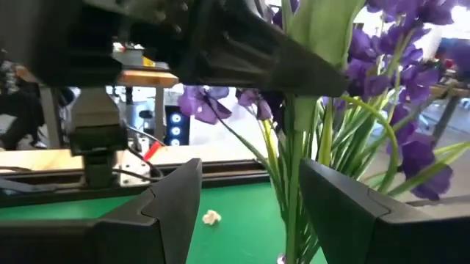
Q1. Calculate the end-effector-frame translation, excluding approach, that aligns the gripper with the green flower stem at (416, 179). (Unit: centimetres) Answer in a sentence.
A1. In the plane at right angles to the fingers, the tool must move to align with the green flower stem at (416, 179) by 10.0 centimetres to the right and 2.2 centimetres down.

Q2. What forward distance along the gripper's pointing direction separates the fingertips from the green flower stem at (416, 179), in centimetres? Answer in a sentence.
A2. Along the tool axis, the green flower stem at (416, 179) sits beyond the tool tip by 2.8 centimetres.

